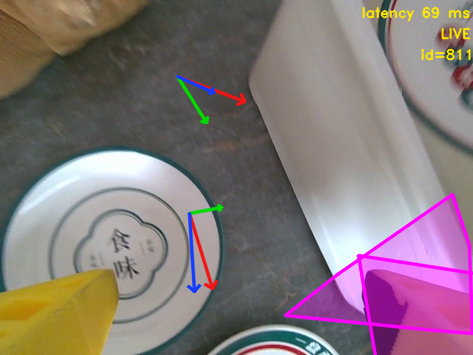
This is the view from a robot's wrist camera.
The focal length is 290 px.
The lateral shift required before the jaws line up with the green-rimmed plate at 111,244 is 11 cm left.
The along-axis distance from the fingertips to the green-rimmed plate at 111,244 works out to 13 cm.
